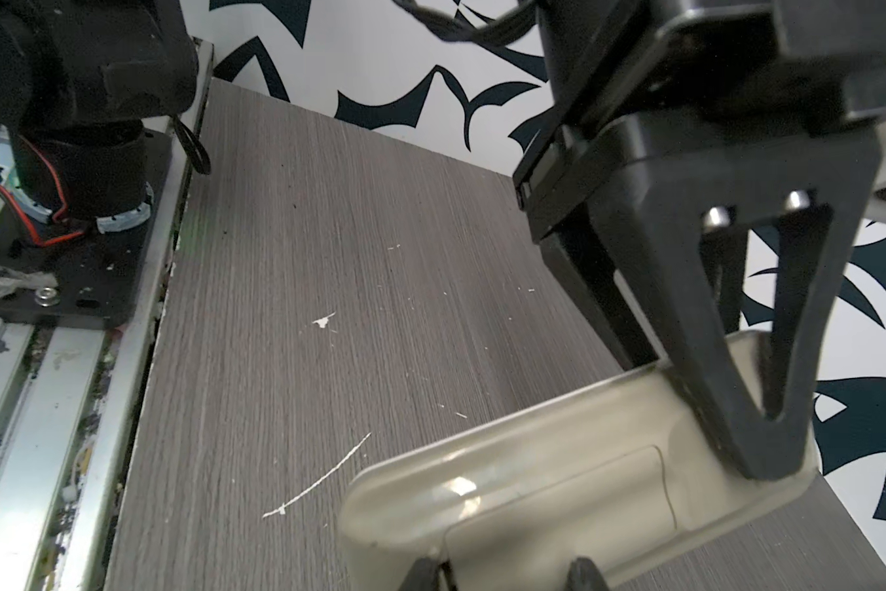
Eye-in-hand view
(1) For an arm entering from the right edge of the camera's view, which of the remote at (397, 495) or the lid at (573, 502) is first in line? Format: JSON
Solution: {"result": "the lid"}
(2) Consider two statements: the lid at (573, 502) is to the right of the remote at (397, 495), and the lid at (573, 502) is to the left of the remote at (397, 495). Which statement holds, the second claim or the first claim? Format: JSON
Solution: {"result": "the first claim"}
